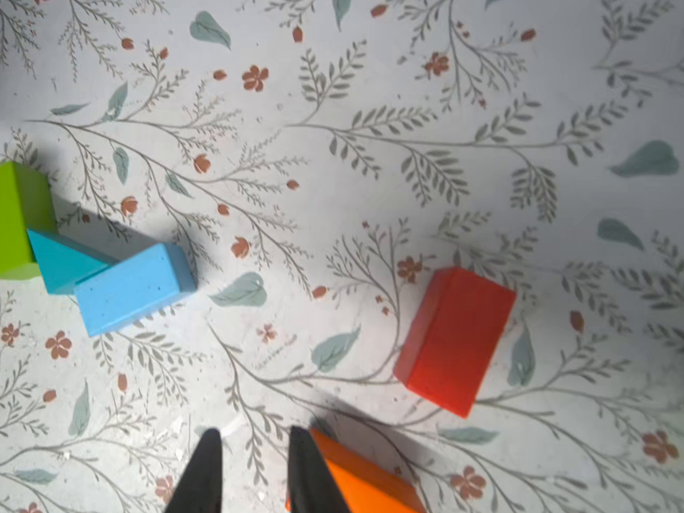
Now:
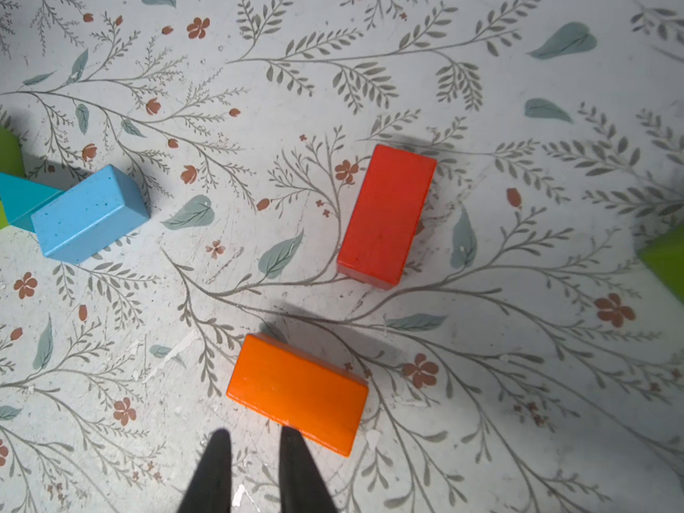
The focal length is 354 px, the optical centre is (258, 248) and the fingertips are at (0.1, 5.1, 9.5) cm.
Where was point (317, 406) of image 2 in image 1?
out of view
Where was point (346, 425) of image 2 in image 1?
out of view
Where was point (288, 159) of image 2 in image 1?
[348, 247]
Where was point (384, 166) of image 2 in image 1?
[463, 291]
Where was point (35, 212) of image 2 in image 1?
[79, 285]
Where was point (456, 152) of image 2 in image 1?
[523, 264]
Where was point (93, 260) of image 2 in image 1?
[134, 328]
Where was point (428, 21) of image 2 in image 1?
[509, 114]
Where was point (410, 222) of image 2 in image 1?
[485, 354]
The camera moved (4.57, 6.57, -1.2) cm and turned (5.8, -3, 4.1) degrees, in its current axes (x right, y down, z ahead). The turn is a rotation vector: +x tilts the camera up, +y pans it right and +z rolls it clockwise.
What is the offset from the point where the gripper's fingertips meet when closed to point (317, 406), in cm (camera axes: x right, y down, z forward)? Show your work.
Same point in image 1: out of view, so can't triangulate
Depth by eye ≈ 15.7 cm
Right of the camera ≈ 2.6 cm
Down from the camera ≈ 6.5 cm
From the fingertips = (right, down, depth) - fingertips = (2.6, 6.5, 15.7) - (0.1, 5.1, 9.5) = (2.5, 1.4, 6.2) cm
Between the fingers? no
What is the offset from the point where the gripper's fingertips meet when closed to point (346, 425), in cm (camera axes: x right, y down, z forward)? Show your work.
Same point in image 1: out of view, so can't triangulate
Depth by eye ≈ 15.3 cm
Right of the camera ≈ 3.9 cm
Down from the camera ≈ 7.1 cm
From the fingertips = (right, down, depth) - fingertips = (3.9, 7.1, 15.3) - (0.1, 5.1, 9.5) = (3.8, 2.0, 5.8) cm
Between the fingers? no
